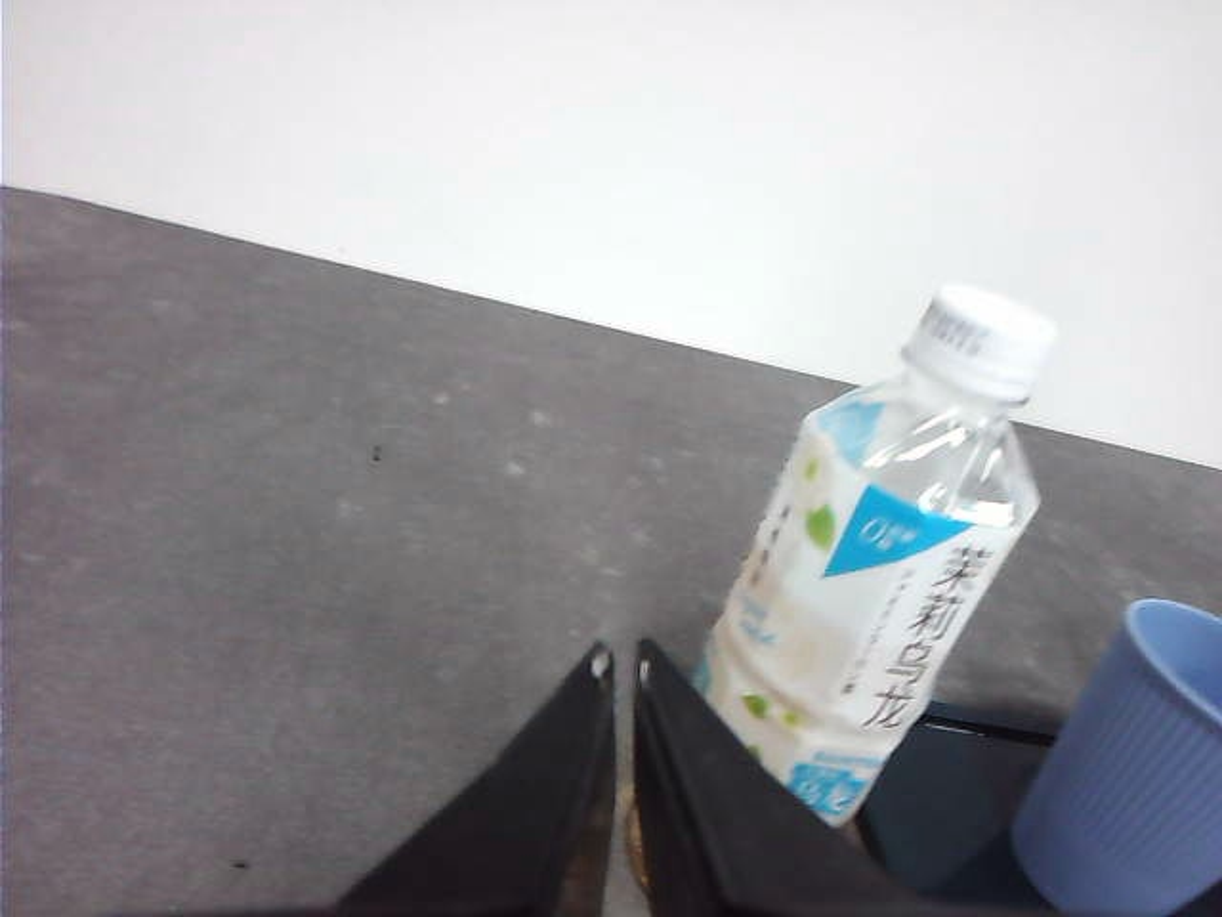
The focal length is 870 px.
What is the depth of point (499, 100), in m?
0.653
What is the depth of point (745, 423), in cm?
65.9
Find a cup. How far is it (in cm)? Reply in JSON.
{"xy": [1135, 765], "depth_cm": 29.9}
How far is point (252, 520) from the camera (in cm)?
39.8
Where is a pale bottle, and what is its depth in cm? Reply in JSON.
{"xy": [869, 591], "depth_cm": 21.5}
